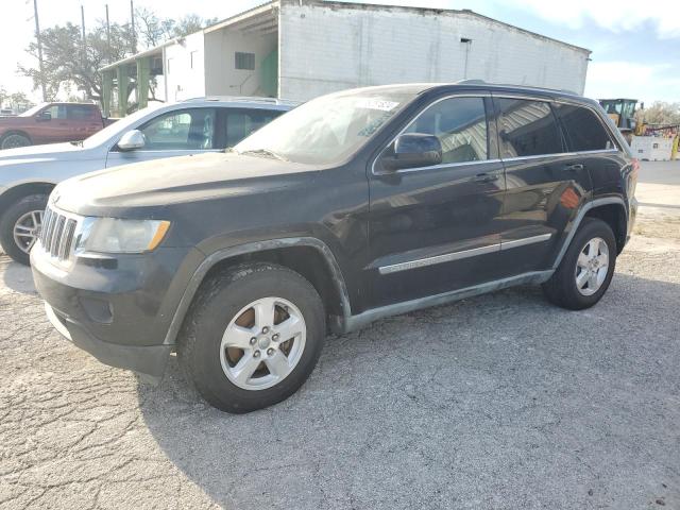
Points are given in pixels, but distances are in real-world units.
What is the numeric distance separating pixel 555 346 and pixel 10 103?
73513 millimetres

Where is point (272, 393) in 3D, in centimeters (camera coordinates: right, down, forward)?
(-37, 76, 292)

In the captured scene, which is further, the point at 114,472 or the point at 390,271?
the point at 390,271

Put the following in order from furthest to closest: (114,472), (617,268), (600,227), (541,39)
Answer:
1. (541,39)
2. (617,268)
3. (600,227)
4. (114,472)

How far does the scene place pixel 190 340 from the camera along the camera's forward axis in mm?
2650

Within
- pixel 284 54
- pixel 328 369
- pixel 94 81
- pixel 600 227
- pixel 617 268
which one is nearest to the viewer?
pixel 328 369

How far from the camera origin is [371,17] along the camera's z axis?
20672 mm

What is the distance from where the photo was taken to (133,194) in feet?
8.68

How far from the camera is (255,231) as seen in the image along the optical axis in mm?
2691

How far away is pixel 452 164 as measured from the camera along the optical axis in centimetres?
349

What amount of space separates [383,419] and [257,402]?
69cm

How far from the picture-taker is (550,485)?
2410 mm

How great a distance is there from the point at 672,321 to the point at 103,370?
4396 mm

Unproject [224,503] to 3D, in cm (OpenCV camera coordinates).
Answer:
(-49, 105, 226)

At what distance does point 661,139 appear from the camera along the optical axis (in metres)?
27.6

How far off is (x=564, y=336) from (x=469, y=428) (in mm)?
1632

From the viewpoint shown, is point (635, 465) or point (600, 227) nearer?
point (635, 465)

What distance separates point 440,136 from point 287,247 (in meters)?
1.39

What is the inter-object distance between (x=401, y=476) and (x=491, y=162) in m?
2.22

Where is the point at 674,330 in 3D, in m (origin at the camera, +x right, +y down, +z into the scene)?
(2.66, 0.60, 4.24)

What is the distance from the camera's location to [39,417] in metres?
2.84

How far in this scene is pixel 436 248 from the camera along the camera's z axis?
11.2 feet
